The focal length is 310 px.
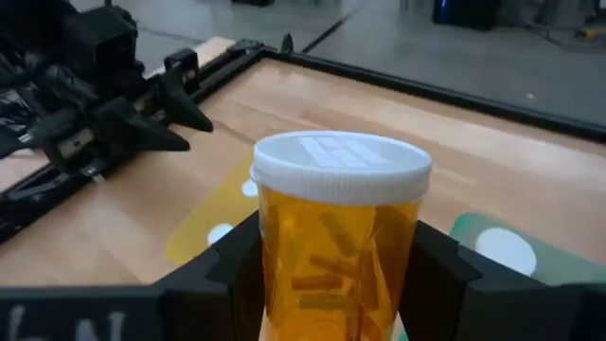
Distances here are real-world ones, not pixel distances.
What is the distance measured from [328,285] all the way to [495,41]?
8.812ft

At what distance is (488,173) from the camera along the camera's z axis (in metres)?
0.417

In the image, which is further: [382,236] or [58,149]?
[58,149]

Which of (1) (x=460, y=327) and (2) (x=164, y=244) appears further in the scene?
(2) (x=164, y=244)

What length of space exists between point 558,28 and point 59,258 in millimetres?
2985

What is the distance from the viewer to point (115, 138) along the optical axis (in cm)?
30.1

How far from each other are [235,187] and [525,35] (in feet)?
8.671

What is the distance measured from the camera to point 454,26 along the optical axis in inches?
94.76

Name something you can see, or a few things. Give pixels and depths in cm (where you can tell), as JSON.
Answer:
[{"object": "orange medicine bottle", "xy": [336, 237], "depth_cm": 7.8}, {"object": "white cap", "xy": [341, 166]}]

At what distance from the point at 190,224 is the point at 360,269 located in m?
0.364

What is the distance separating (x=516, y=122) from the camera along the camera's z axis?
0.483 metres

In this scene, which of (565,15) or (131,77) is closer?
(131,77)

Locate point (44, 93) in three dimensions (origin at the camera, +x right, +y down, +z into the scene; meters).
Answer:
(-0.268, -0.081, 0.313)

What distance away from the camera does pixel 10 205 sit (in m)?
0.409

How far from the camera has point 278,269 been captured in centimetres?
8.4

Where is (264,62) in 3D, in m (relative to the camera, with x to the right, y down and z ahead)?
(-0.089, -0.250, 0.704)

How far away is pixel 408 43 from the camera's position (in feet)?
7.397

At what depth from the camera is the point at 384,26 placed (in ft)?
8.154
